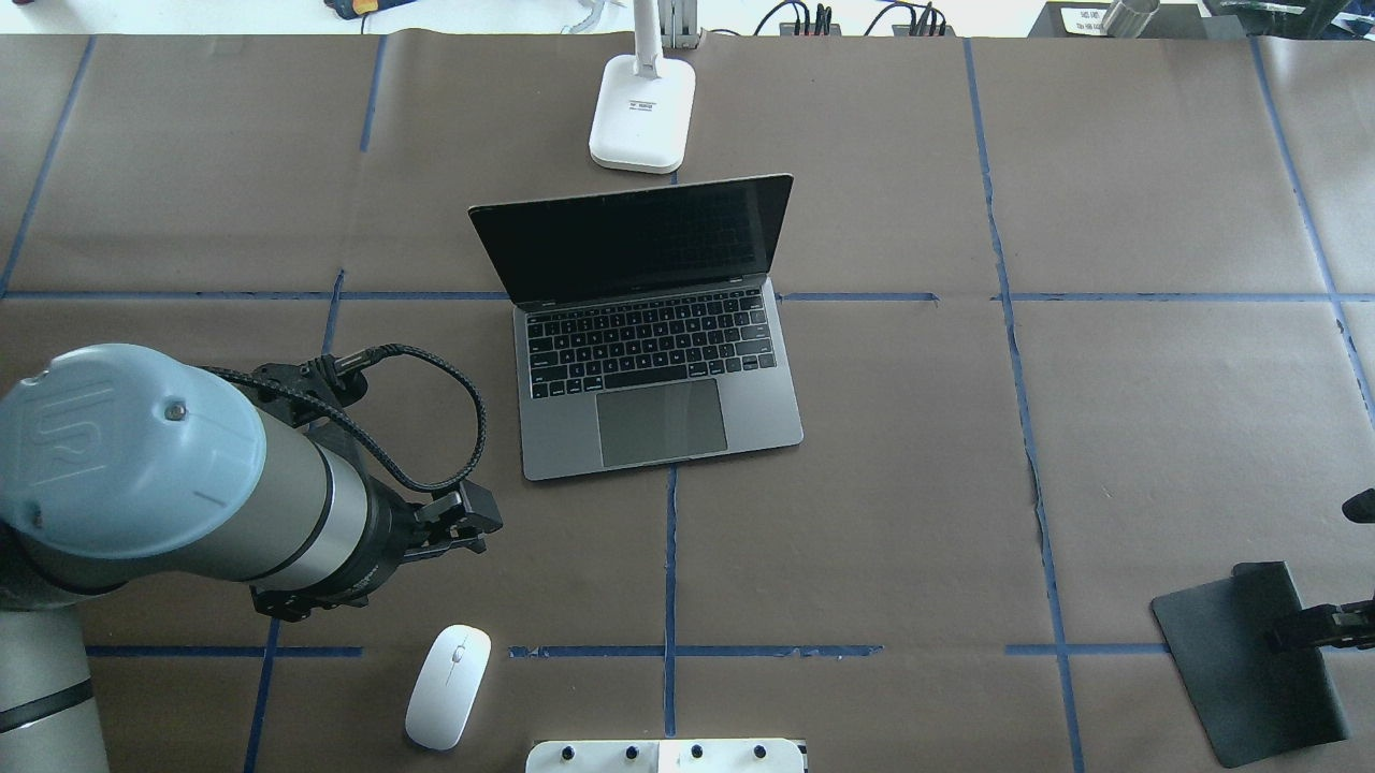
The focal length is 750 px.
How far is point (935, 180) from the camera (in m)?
0.962
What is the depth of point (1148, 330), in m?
0.890
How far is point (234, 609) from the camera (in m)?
0.763
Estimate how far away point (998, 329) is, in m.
0.890
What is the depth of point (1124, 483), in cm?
82.2
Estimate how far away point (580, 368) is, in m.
0.855
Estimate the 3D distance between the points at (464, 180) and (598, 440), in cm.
39.2
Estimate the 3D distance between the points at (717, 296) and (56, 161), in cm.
85.8
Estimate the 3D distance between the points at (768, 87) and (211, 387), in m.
0.880
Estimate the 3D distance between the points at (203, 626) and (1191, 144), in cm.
129.5
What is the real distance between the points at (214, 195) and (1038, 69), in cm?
109.0
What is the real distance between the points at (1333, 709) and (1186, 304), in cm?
44.6
